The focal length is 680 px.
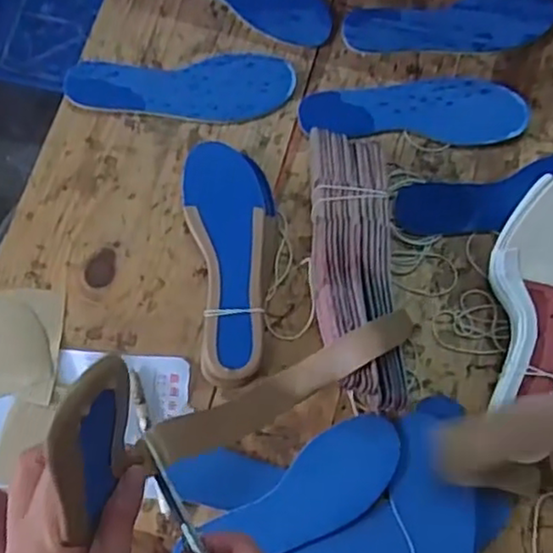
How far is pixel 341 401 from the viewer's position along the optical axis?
63.6 centimetres

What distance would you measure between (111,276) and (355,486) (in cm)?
30.7

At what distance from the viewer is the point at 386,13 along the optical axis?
75.5 cm

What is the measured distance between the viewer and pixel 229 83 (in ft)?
2.36

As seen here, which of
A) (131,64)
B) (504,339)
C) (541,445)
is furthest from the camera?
(131,64)

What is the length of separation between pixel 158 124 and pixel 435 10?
33.1cm

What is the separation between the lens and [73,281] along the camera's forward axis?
664 mm

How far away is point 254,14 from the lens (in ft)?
2.46

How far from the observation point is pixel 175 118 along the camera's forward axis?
70.7 centimetres

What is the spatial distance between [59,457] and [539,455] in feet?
1.43

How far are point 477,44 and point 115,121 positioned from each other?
1.319ft

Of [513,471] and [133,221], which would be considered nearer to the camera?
[513,471]

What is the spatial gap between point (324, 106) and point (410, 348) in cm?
27.1

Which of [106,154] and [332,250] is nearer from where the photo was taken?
[332,250]

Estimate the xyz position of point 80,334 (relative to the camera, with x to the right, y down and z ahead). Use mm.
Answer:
(-188, 56, 650)

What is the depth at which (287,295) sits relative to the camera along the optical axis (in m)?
0.66

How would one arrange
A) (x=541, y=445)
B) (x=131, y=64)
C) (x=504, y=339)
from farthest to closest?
1. (x=131, y=64)
2. (x=504, y=339)
3. (x=541, y=445)

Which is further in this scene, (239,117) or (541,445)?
(239,117)

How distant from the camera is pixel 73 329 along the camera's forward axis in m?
0.65

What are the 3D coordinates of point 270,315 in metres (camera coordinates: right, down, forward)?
(-0.006, 0.039, 0.659)

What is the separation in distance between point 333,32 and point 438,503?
1.638 feet

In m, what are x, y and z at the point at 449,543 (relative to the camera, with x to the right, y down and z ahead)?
(0.150, 0.232, 0.587)

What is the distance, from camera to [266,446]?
628mm
